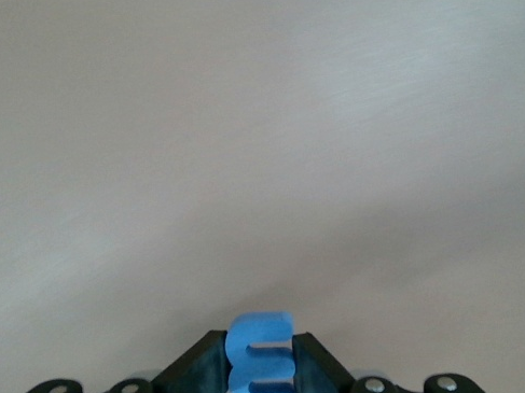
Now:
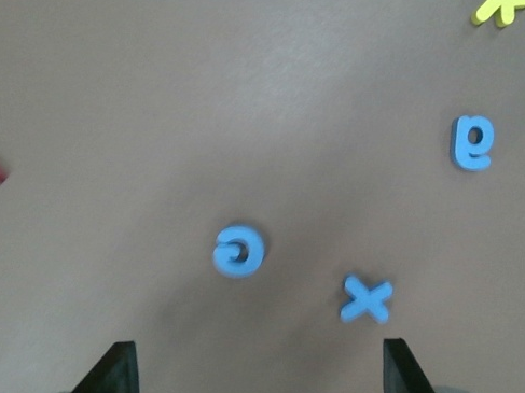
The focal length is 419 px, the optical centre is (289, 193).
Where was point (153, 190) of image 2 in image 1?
out of view
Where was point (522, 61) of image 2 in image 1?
out of view
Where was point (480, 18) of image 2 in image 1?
out of view
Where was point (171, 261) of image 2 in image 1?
out of view
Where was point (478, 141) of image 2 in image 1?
out of view
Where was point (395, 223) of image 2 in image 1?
out of view
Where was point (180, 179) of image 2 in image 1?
out of view
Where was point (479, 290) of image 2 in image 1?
out of view
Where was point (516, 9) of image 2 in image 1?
out of view
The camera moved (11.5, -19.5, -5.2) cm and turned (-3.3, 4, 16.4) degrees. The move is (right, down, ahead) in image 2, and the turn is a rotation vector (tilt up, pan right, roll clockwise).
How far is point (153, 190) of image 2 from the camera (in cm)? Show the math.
Same point in image 1: out of view, so can't triangulate
Depth by eye ≈ 26.7 cm
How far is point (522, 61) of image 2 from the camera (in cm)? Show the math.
Same point in image 1: out of view, so can't triangulate
Depth by eye ≈ 26.3 cm
